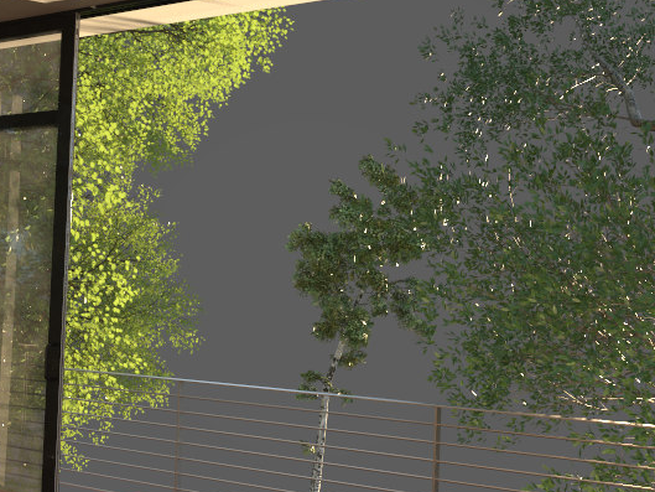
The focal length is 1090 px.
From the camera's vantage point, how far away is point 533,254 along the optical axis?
870cm

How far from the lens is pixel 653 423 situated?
7020 mm

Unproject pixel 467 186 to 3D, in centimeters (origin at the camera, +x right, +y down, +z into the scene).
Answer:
(145, -61, 1125)

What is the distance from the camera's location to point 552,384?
10743mm

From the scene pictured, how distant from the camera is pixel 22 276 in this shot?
17.0 feet

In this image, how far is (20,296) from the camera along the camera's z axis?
17.0 feet

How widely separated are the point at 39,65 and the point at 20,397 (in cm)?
153

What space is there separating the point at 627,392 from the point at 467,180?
9.72ft

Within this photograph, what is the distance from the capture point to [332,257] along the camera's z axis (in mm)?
23420

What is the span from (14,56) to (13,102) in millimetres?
217

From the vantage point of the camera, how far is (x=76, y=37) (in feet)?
16.6

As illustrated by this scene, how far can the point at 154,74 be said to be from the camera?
38.6 ft

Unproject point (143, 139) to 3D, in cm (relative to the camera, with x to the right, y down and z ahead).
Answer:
(-251, -146, 1535)

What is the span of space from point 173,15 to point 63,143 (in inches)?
35.5

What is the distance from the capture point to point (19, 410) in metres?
5.14

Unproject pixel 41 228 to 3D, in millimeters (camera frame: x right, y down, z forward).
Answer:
(-1292, -77, 5116)
